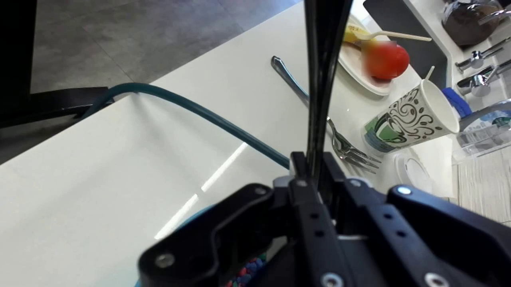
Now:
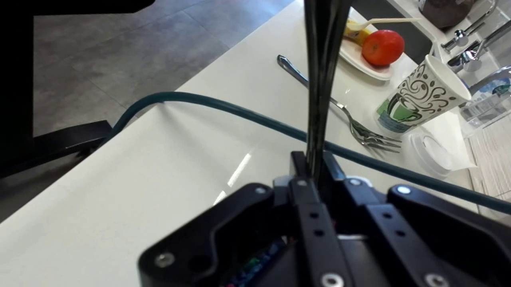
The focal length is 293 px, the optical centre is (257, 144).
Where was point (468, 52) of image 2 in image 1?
[480, 76]
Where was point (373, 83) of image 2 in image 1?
[369, 97]
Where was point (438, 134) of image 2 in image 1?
[425, 158]
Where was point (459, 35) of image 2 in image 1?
[475, 56]
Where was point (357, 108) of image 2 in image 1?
[345, 120]
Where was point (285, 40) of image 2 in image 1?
[285, 41]
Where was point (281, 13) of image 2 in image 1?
[288, 11]
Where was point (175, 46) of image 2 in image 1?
[190, 21]
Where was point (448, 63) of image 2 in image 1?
[458, 83]
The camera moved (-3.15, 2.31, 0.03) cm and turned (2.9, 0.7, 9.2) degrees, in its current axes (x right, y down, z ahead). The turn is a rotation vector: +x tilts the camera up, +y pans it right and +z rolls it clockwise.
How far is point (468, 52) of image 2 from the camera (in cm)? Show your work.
Same point in image 1: (480, 76)
Lens distortion: small
With the camera's turn undone = (480, 76) rotated by (-2.9, -0.7, -9.2) degrees = (459, 58)
Shift in x = 459 - 468 = -9 px, too small to triangulate
Depth by eye ≈ 98.1 cm
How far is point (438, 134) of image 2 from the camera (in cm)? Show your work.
Same point in image 1: (425, 158)
Lens distortion: small
With the camera's turn undone = (425, 158) rotated by (-2.9, -0.7, -9.2) degrees = (422, 146)
Shift in x = 422 - 438 = -16 px
Pixels from centre = 422 - 257 = 165 px
Depth = (focal length × move right - pixels from centre × move ahead) / shift = (293 × (-3.15) - 165 × 0.03) / (-16) = (-922.95 - 4.95) / (-16) = -927.9 / (-16) = 58.0 cm
